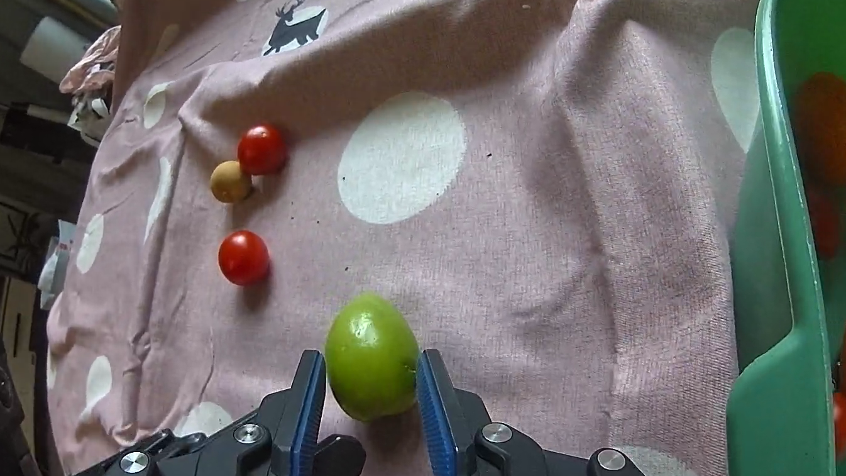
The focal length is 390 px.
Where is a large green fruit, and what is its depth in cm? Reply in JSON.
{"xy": [373, 350], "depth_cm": 11.9}
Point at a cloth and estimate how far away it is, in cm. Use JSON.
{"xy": [495, 41], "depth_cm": 15.2}
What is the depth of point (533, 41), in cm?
14.4
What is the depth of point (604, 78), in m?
0.110
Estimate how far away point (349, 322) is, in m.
0.129
